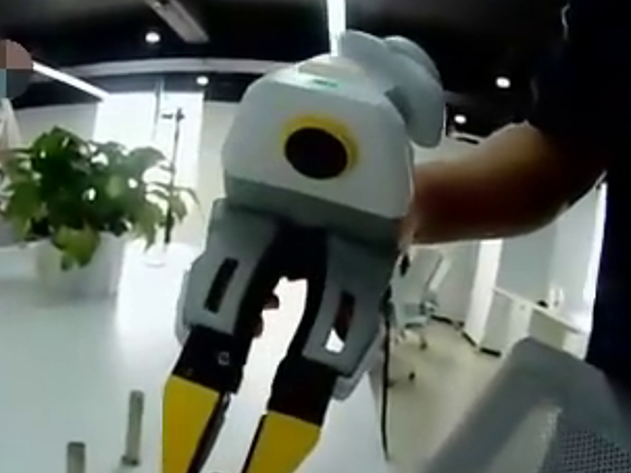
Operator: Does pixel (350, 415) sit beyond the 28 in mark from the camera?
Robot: no
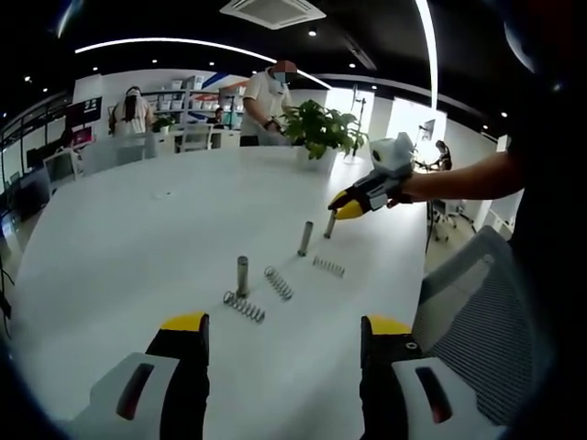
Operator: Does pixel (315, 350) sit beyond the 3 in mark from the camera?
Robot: yes
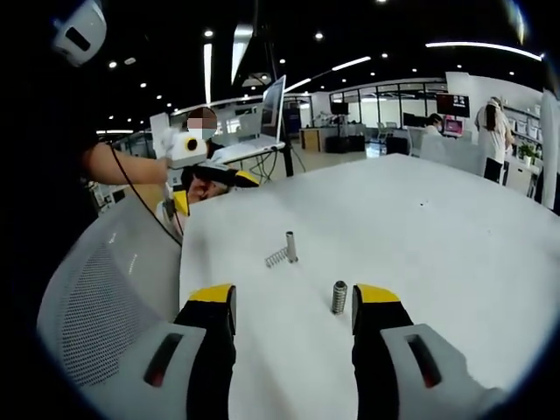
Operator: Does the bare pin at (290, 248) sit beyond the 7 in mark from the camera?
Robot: yes
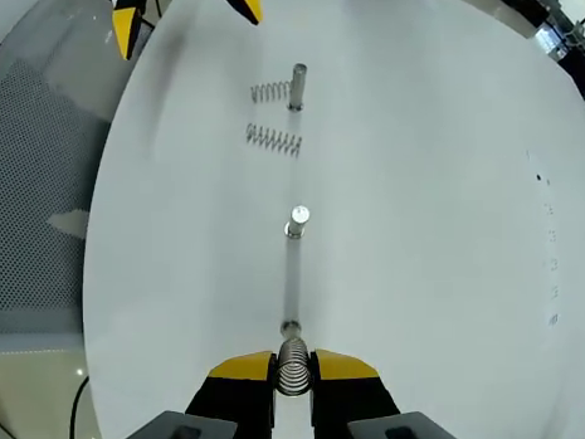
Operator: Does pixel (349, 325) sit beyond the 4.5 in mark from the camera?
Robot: yes
